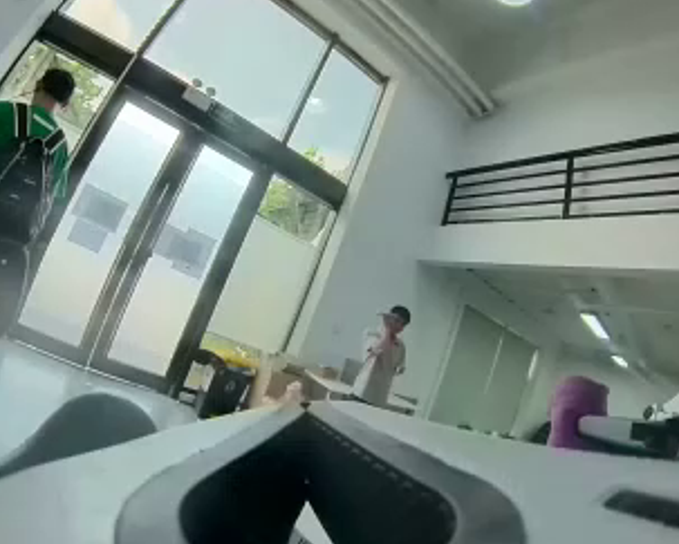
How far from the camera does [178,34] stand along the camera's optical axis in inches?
102.00

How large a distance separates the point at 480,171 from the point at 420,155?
78.9 cm

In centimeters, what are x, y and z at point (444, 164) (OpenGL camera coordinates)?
(144.7, 142.7, -438.6)

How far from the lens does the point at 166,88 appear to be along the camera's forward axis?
255.8cm

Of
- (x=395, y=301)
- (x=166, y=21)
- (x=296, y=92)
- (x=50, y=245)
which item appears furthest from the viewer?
(x=395, y=301)

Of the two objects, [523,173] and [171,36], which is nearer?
[171,36]

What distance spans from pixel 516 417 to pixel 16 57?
8963 mm

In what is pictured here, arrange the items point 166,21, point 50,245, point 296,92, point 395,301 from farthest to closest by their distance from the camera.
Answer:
point 395,301 → point 296,92 → point 166,21 → point 50,245

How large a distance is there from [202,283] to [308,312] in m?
1.096

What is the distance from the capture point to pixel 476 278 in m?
4.908

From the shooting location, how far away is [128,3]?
7.454ft

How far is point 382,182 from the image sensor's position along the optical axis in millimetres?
3775

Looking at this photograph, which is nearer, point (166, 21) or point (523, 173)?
point (166, 21)

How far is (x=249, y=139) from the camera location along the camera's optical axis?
10.160ft

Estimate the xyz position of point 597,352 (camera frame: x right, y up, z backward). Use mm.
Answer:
(4785, -1571, -5614)

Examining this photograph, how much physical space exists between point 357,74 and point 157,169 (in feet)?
9.014

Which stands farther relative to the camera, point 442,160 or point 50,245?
point 442,160

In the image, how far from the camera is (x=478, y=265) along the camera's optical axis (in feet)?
11.797

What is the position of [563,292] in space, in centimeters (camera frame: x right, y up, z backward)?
(294.6, -31.3, -414.2)

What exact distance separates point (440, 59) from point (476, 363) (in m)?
4.456

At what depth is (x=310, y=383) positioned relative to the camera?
2.986 meters

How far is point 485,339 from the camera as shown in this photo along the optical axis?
17.584ft

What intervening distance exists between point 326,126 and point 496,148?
2191 millimetres
